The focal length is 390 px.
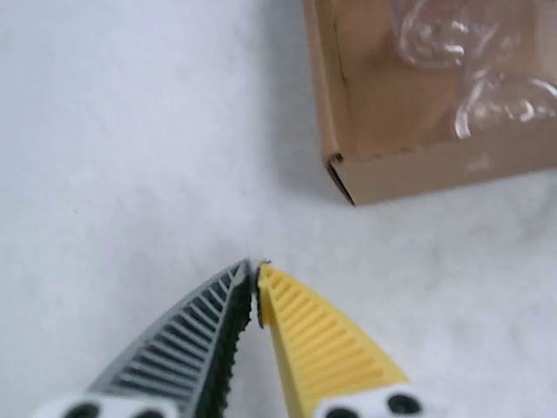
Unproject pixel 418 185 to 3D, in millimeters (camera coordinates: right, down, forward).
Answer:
(51, -9, 143)

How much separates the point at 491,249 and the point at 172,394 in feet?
0.38

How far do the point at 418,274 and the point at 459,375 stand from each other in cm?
3.5

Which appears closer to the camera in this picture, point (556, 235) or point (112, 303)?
point (556, 235)

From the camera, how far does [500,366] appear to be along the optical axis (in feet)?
0.42

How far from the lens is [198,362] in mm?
90

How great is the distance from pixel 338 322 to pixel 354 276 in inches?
2.02

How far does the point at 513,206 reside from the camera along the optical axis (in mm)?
141

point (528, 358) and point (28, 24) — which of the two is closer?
point (528, 358)

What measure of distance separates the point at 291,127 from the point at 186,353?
0.12 m

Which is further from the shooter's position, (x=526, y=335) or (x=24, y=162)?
(x=24, y=162)

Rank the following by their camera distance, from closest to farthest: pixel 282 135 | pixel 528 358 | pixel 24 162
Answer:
pixel 528 358
pixel 282 135
pixel 24 162

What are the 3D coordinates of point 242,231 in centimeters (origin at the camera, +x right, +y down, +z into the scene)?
(-1.6, 0.9, 17.5)

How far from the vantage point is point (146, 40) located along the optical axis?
9.24 inches

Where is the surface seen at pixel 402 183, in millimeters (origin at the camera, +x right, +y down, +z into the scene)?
(44, -10, 139)

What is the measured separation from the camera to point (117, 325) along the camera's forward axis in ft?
0.60

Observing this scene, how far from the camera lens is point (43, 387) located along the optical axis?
187 mm

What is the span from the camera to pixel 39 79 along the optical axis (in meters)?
0.26

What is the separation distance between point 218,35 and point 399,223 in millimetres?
144

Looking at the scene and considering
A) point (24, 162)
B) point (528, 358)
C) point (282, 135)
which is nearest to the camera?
point (528, 358)

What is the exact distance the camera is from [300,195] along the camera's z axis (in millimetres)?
170

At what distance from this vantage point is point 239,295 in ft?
0.39

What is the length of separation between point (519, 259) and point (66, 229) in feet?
0.69
